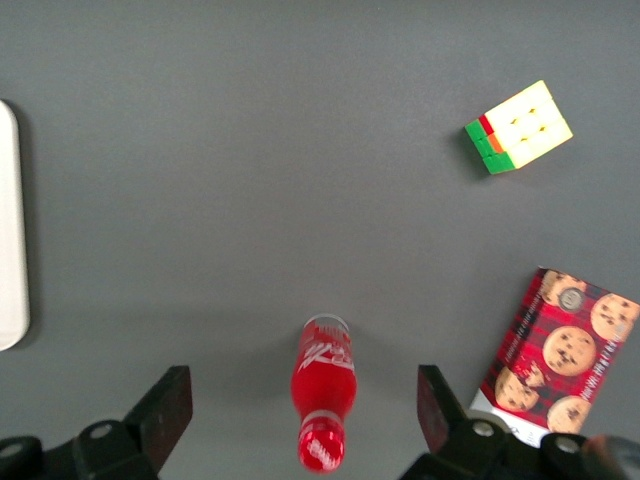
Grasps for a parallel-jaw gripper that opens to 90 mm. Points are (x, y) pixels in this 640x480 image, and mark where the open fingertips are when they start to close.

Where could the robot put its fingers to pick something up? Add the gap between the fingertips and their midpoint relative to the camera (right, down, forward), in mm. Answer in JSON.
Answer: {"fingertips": [[487, 100], [538, 162]], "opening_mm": 76, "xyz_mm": [176, -102, 359]}

